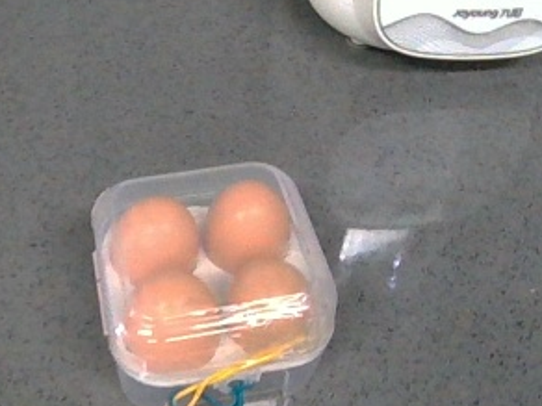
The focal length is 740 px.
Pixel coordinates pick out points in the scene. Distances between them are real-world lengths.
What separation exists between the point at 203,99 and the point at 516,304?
9.13 inches

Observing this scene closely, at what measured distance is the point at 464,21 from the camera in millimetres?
501

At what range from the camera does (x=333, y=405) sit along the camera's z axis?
13.68 inches

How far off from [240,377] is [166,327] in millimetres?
40

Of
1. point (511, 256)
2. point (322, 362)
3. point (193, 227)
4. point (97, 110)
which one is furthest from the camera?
point (97, 110)

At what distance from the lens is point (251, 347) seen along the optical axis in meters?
0.31

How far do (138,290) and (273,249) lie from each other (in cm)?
6.5

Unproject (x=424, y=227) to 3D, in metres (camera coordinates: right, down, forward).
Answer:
(0.086, 0.014, 0.437)

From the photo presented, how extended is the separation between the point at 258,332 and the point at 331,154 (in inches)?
7.30

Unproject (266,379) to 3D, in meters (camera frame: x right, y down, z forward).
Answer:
(-0.002, 0.078, 0.328)

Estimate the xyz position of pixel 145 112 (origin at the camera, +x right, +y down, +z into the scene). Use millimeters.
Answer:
(-82, -59, 480)

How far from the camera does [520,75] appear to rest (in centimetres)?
55.2

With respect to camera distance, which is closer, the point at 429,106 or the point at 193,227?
the point at 193,227

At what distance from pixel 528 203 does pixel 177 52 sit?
0.834 feet

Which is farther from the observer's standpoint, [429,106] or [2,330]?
[429,106]

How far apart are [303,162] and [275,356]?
0.17 meters

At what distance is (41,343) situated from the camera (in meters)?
0.35

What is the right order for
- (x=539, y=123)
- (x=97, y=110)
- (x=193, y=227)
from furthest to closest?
(x=539, y=123) > (x=97, y=110) > (x=193, y=227)

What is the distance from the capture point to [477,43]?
515 millimetres

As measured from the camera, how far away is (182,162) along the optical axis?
451 millimetres

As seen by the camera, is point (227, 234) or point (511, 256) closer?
point (227, 234)

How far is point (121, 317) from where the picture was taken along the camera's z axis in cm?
30.5

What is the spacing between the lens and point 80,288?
1.229 feet
